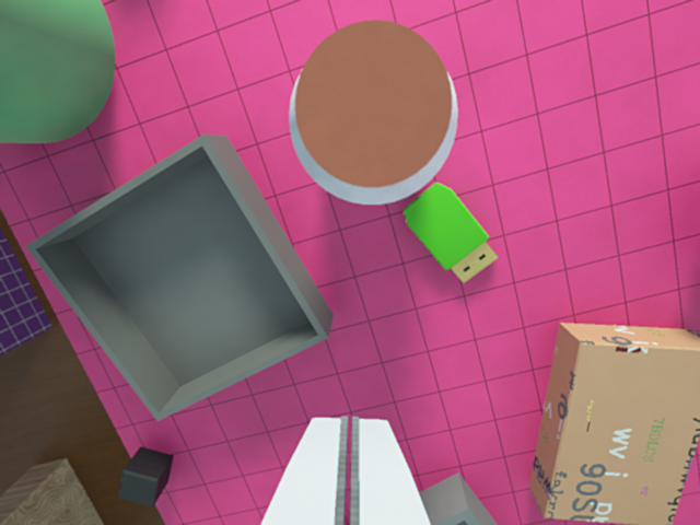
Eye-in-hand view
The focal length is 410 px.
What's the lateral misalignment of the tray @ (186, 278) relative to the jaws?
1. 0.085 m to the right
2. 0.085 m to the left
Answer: 2. 0.085 m to the left
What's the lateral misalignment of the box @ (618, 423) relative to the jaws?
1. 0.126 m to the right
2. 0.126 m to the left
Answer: 1. 0.126 m to the right
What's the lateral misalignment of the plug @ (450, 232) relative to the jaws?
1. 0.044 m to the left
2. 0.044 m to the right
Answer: 2. 0.044 m to the right
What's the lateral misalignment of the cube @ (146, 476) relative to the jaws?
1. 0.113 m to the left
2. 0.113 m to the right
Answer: 1. 0.113 m to the left
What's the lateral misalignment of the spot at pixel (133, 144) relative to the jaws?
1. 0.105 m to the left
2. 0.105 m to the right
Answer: 1. 0.105 m to the left
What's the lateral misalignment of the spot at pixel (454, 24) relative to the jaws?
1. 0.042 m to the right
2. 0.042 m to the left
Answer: 1. 0.042 m to the right
